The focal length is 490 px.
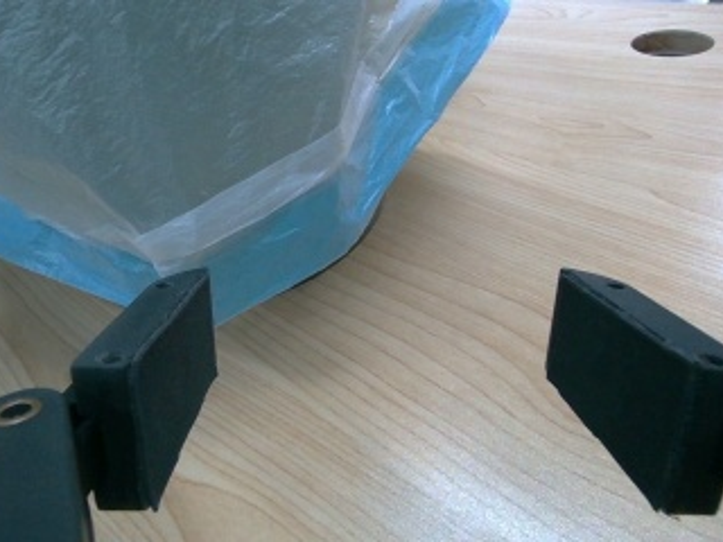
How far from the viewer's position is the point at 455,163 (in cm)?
28.1

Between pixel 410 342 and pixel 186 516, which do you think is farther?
pixel 410 342

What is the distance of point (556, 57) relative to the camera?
364 mm

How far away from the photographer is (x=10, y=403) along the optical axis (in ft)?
0.203

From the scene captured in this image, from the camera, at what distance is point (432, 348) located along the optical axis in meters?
0.191

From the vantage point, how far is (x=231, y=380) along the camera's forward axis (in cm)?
19.2

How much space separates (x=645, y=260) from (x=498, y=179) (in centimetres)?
8.4

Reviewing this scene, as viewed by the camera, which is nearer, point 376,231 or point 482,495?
point 482,495

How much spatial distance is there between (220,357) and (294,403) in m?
0.042

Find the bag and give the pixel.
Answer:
(141, 111)

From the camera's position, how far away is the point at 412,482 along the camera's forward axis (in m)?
0.155

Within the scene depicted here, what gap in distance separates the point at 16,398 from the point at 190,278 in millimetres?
38

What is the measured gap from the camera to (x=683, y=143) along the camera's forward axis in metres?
0.264

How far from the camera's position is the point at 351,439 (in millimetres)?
168

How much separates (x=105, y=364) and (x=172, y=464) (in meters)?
0.023

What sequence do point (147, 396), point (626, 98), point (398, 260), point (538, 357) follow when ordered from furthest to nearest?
point (626, 98)
point (398, 260)
point (538, 357)
point (147, 396)

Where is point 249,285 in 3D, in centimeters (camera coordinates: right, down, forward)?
(-3.9, 0.5, 17.1)

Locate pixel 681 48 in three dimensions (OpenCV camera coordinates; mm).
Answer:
(221, -154, 349)
